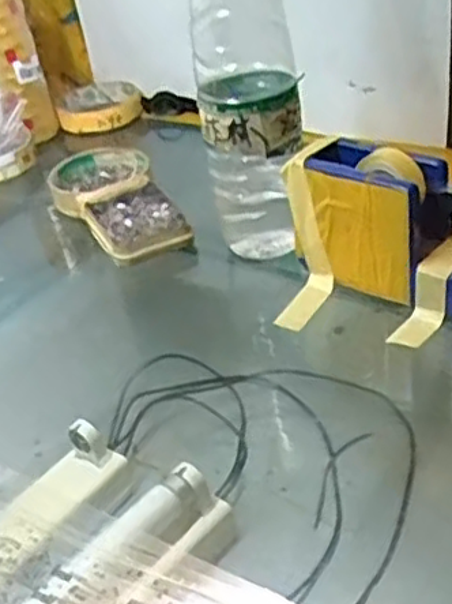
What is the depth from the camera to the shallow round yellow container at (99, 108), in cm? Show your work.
Edges: (56, 113), (142, 103)
Physical size across the view ≈ 8.9 cm
Size in the image = √((142 - 56)² + (113 - 103)²) = 87 px
Focal length ≈ 800 px
Depth = focal length · physical size / size in the image = 800 · 8.9 / 87 = 81.8 cm
